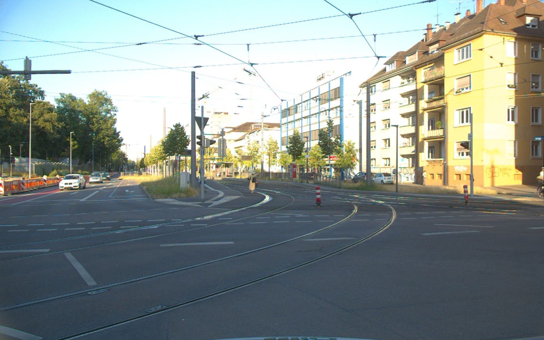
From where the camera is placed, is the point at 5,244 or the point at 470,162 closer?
the point at 5,244

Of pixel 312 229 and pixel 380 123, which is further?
pixel 380 123

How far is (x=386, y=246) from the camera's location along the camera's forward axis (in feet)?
30.5

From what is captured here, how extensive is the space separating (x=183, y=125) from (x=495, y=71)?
3158 centimetres

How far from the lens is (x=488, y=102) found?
46266 millimetres

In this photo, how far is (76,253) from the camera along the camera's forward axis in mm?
8812

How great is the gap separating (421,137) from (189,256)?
5128cm

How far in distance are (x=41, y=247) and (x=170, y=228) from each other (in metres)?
3.50

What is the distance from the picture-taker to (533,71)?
48.0m

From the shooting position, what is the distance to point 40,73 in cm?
1868

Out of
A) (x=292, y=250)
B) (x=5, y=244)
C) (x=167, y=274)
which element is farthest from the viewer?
(x=5, y=244)

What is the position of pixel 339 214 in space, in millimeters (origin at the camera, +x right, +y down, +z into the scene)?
(2151, 1543, 15654)

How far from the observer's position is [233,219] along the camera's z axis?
14.5 m

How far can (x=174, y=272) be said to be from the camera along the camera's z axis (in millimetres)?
7032

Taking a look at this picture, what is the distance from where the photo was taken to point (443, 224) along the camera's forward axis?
41.3ft

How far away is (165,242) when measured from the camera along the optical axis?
10.0 meters

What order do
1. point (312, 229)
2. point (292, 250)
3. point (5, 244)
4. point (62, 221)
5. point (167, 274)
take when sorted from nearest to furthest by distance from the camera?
point (167, 274)
point (292, 250)
point (5, 244)
point (312, 229)
point (62, 221)

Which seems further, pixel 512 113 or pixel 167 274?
pixel 512 113

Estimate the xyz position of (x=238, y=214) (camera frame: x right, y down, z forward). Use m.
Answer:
(-1.35, 1.58, 16.02)

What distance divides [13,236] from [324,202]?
43.0ft

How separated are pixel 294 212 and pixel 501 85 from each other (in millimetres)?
38754

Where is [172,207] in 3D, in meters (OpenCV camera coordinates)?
(-4.51, 1.65, 19.81)

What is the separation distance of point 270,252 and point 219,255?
967mm
